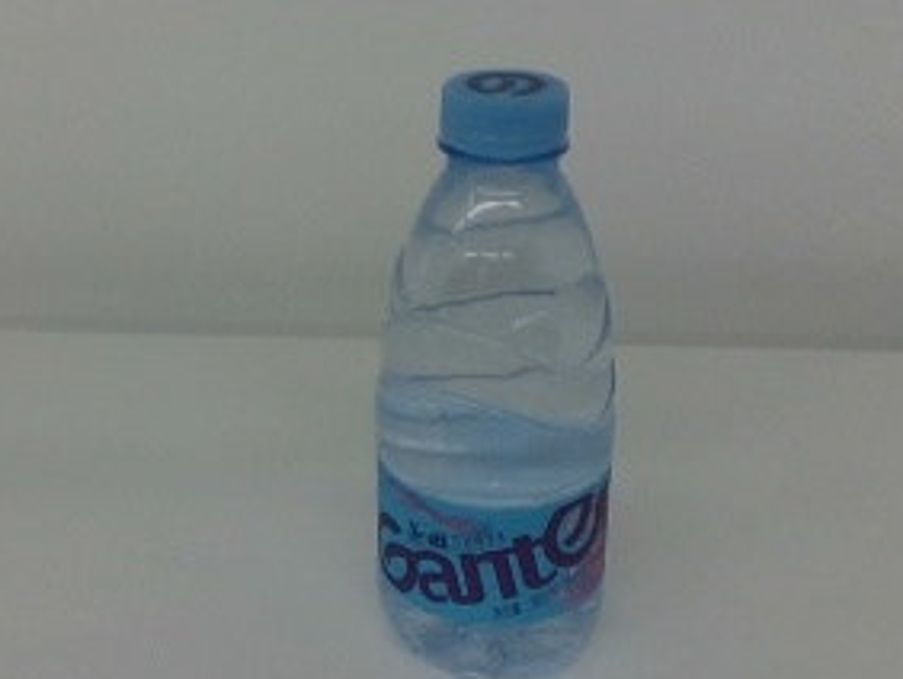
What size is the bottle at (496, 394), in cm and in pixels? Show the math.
True size ≈ 16.1 cm
Opposite edges: (496, 72), (496, 677)
Size in pixels = 677 − 72 = 605 px
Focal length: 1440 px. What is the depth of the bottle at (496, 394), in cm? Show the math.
Distance from the camera = focal length × true size / size in pixels = 1440 × 16.1 / 605 = 38.3 cm
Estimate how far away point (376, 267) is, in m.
0.650
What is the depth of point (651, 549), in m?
0.459
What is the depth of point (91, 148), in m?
0.637
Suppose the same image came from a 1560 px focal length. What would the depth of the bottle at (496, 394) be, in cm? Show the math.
Distance from the camera = focal length × true size / size in pixels = 1560 × 16.1 / 605 = 41.5 cm
